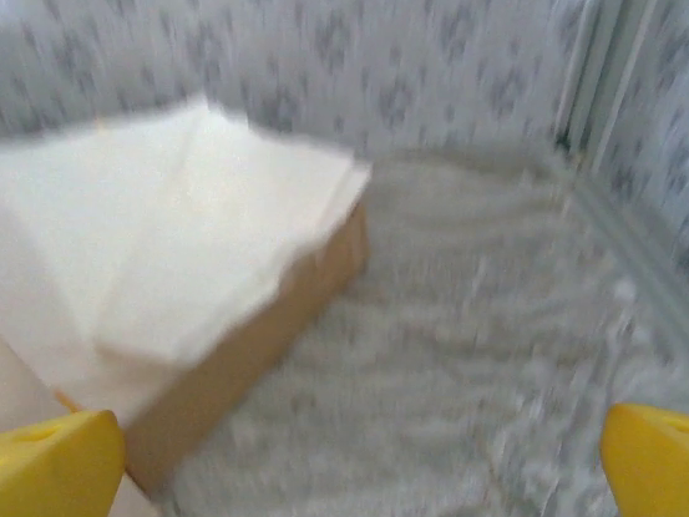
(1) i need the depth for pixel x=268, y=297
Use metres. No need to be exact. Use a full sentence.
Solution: From the lens, pixel x=268, y=297 is about 0.27 metres away.
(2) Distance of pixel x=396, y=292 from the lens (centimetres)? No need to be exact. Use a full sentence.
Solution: The estimated depth of pixel x=396, y=292 from the camera is 35 centimetres.
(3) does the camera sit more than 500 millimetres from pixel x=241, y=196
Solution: No.
